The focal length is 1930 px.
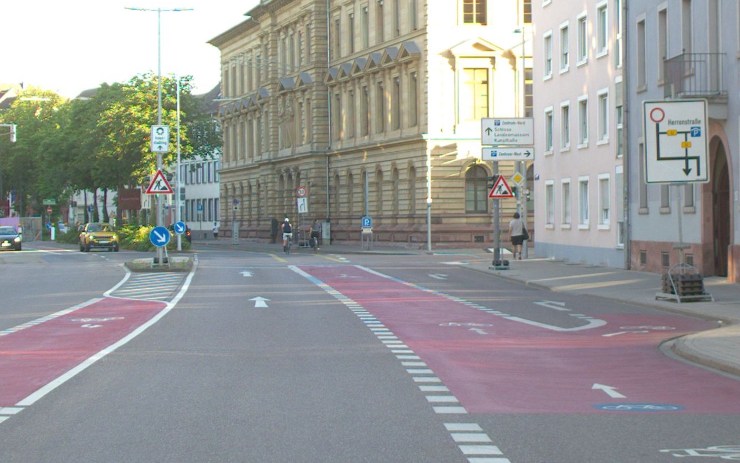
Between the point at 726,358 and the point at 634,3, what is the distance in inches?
1511

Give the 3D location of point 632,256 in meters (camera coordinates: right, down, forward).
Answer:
(7.93, 0.74, 58.36)

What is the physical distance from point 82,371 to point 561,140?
173 feet

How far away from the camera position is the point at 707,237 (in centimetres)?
4847

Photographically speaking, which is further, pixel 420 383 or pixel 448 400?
pixel 420 383

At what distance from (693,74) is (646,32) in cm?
1095

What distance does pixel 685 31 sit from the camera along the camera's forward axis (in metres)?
51.9

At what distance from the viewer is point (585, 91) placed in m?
65.7

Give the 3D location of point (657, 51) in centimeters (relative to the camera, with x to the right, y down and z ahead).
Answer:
(813, -505, 5473)

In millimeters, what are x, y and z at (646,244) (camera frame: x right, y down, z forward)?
(8019, 372, 56140)

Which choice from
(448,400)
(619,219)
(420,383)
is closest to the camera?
(448,400)

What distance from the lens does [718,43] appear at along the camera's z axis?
46878 mm

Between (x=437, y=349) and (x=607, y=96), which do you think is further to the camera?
(x=607, y=96)

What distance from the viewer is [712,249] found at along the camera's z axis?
47.8 meters

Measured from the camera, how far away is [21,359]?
21.4 m

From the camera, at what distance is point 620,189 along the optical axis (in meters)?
60.6

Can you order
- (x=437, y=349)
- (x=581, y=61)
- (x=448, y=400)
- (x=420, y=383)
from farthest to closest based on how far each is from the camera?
(x=581, y=61) → (x=437, y=349) → (x=420, y=383) → (x=448, y=400)

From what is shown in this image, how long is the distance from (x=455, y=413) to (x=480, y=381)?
314 cm

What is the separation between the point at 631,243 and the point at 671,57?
7.73 meters

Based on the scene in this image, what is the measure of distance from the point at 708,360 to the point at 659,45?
34079 mm

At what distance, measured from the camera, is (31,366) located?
20.4 metres

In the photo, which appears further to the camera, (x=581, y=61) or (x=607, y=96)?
(x=581, y=61)

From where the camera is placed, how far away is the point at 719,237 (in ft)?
154
